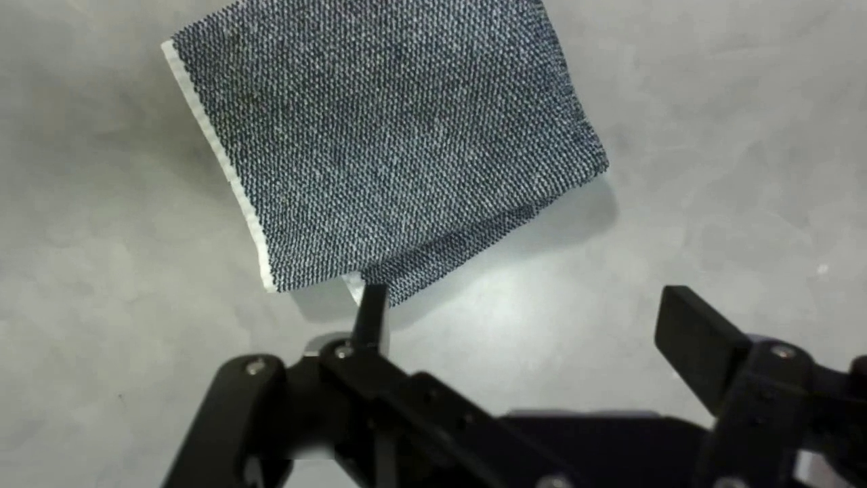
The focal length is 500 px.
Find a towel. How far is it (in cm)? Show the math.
Pixel: (406, 136)
Endpoints: (233, 190), (560, 47)
Size in pixels = √((560 - 233)² + (190 - 47)²) = 357 px
Physical size ≈ 21.3 cm
Distance from the camera = focal length × physical size / size in pixels = 500 × 21.3 / 357 = 29.8 cm
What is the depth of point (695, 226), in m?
0.352
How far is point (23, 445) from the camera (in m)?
0.365
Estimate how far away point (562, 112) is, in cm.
29.6
